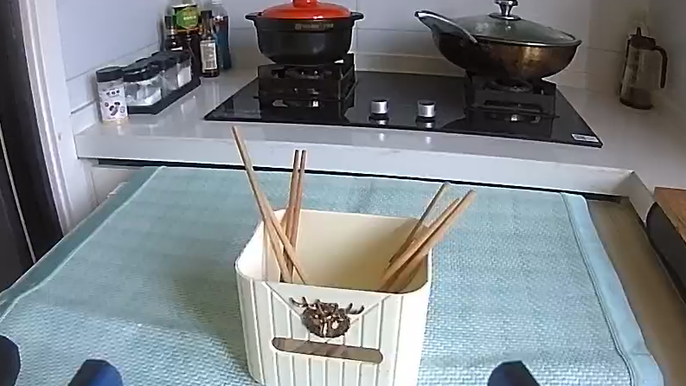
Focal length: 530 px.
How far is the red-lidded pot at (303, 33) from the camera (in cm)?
111.5
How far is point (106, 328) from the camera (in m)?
0.56
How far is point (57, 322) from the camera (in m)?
0.57
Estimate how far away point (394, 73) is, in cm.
130.6
